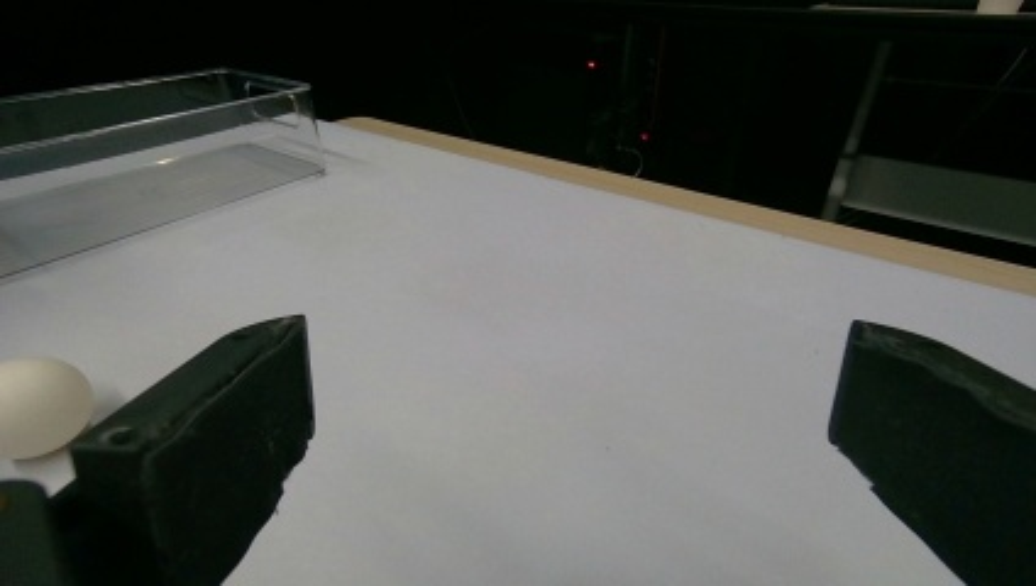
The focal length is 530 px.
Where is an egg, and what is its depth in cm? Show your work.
Position in the image: (40, 406)
Edges: (47, 357), (47, 452)
Apparent span = 452 - 357 = 95 px
Physical span ≈ 3.7 cm
Distance from the camera = focal length · physical span / apparent span = 530 · 3.7 / 95 = 20.6 cm
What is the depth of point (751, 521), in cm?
18.7
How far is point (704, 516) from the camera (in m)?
0.189
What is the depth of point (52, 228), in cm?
34.4
